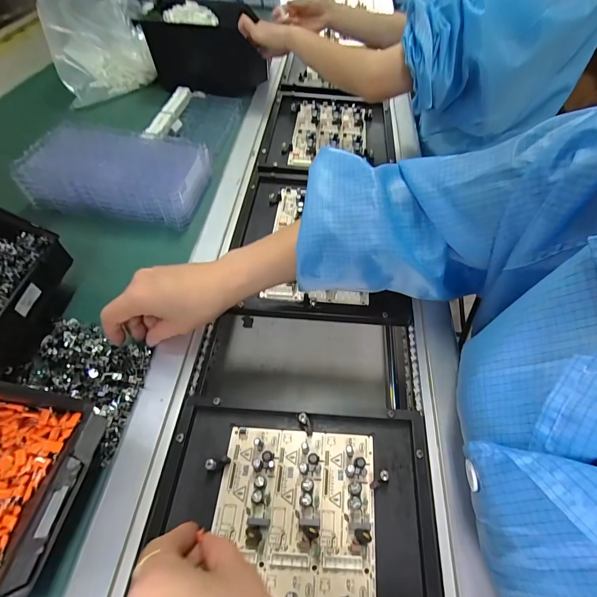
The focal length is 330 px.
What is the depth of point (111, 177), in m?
0.439
